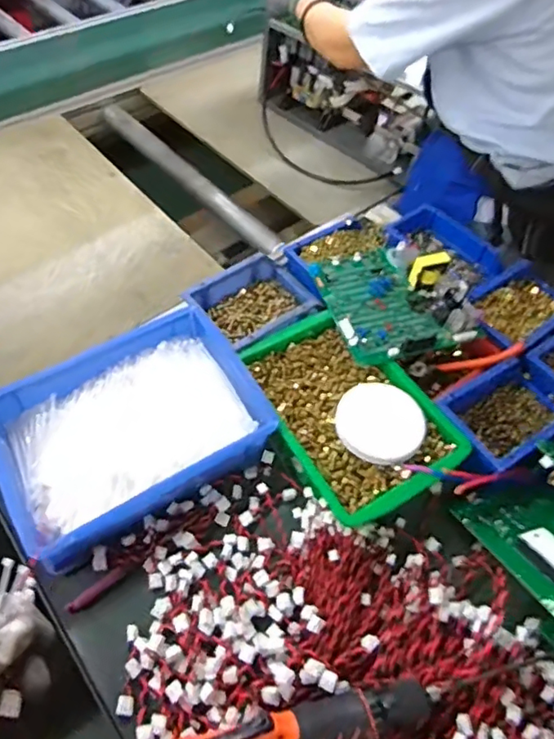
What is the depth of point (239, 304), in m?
0.743
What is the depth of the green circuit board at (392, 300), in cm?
74.3
